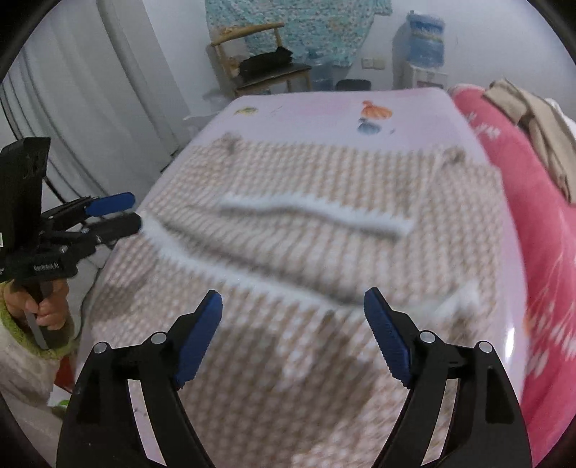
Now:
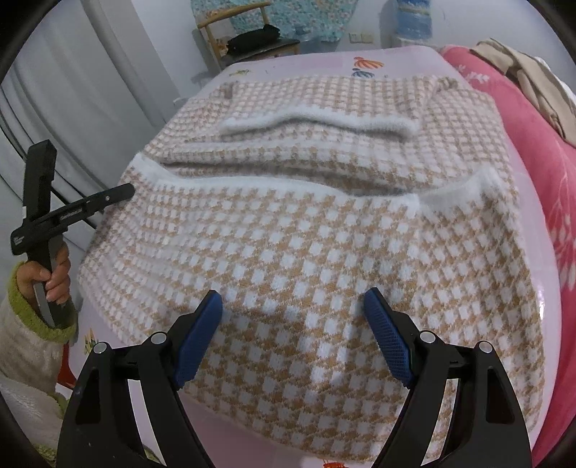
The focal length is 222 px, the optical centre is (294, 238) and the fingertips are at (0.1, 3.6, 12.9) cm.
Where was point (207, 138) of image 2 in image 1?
[207, 208]
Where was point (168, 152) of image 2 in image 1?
[170, 217]
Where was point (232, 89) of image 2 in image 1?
[234, 147]
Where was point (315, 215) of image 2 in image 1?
[298, 324]
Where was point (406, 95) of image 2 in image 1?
[407, 180]
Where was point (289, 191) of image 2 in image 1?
[279, 297]
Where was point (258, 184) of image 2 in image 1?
[252, 283]
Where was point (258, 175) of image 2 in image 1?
[252, 271]
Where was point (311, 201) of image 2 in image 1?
[296, 312]
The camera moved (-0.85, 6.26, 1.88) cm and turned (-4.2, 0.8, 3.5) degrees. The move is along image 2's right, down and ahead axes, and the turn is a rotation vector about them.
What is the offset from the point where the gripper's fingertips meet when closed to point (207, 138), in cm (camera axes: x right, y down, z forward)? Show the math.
In image 1: (207, 208)
Lens distortion: too large to triangulate
Estimated depth ≈ 20.8 cm
Right of the camera ≈ -9.3 cm
Down from the camera ≈ -10.8 cm
From the fingertips = (right, down, depth) − fingertips = (-9.3, -10.8, 20.8) − (0.1, 3.6, 12.9) = (-9.4, -14.4, 7.9) cm
Between the fingers? no
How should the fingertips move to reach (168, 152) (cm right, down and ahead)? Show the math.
In image 1: (170, 217)
Lens distortion: too large to triangulate
Estimated depth ≈ 20.9 cm
Right of the camera ≈ -14.4 cm
Down from the camera ≈ -9.8 cm
From the fingertips = (right, down, depth) − fingertips = (-14.4, -9.8, 20.9) − (0.1, 3.6, 12.9) = (-14.5, -13.4, 8.0) cm
Between the fingers? no
